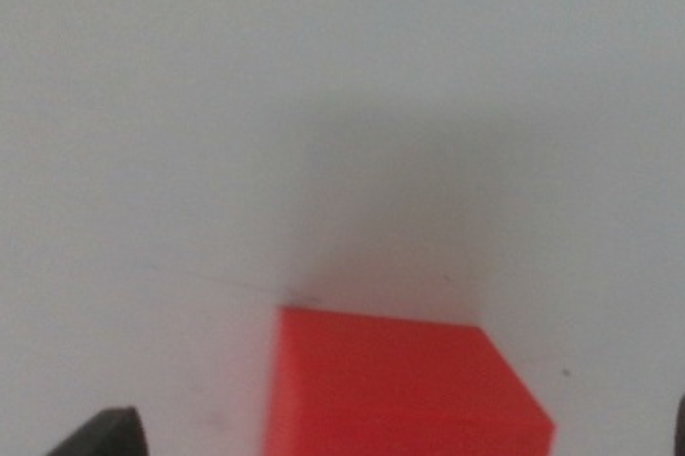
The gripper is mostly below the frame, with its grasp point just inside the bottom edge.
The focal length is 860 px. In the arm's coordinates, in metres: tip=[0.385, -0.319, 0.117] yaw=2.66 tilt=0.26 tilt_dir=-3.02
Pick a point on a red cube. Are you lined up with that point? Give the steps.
Red cube: pixel (408, 424)
Where the gripper would land: (401, 403)
Error right in the image ≈ 0.000 m
Error up in the image ≈ -0.002 m
Image right, in the arm's axes = (cos(yaw), sin(yaw)) = (cos(2.66), sin(2.66)) = (-0.886, 0.463)
Image up, in the arm's axes = (-sin(yaw), cos(yaw)) = (-0.463, -0.886)
Move = error right × image right + error up × image up = 0.000 × (-0.886, 0.463) + (-0.002) × (-0.463, -0.886) = (0.001, 0.002) m
New position = tip + move = (0.385, -0.319) + (0.001, 0.002) = (0.386, -0.317) m
Length of the move = √(0.001² + 0.002²) = 0.002 m
Lined up (within 0.02 m)? 0.002 < 0.02, so yes
